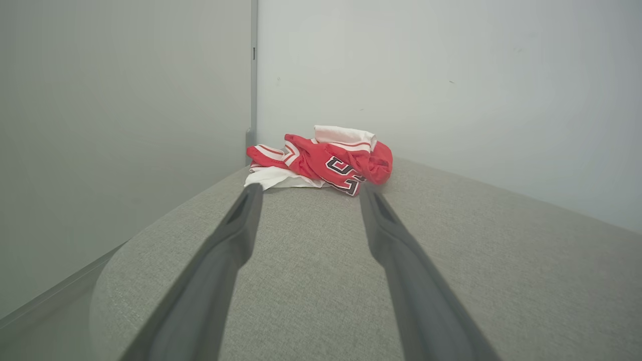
Prompt: For this image, determine the depth of the garment at (326, 158). A rough figure will do.
Response: 0.37m

Prompt: Estimate the depth separation of the surface at (540, 125) relative to the surface at (562, 330). A rough figure will do.
Response: 0.33m

Prompt: between the surface at (279, 170) and the surface at (256, 130) which is further from camera
Response: The surface at (256, 130)

Prompt: how far away is the surface at (451, 259) from the camera in this shot
A rough figure will do.
Response: 0.28m

Prompt: Give me the range from the camera to the surface at (337, 124). A rough figure will do.
Response: 0.79m

Prompt: I need to know: is the surface at (521, 107) over 0.9m from the camera? (Y/N)
Response: N

Prompt: How much is the distance from the surface at (279, 170) to the garment at (326, 158)? A rough figure will do.
Response: 0.08m

